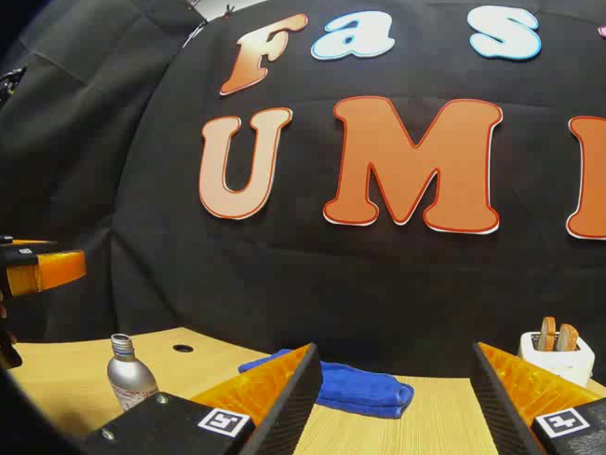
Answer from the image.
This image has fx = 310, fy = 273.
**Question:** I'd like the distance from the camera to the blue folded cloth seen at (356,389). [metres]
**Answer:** 0.54 metres

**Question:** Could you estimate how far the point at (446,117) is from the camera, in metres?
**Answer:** 0.57 metres

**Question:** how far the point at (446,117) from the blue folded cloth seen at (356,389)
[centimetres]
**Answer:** 71 centimetres

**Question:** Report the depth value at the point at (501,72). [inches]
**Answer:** 20 inches

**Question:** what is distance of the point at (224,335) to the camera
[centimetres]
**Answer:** 84 centimetres

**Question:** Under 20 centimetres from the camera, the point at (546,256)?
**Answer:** no

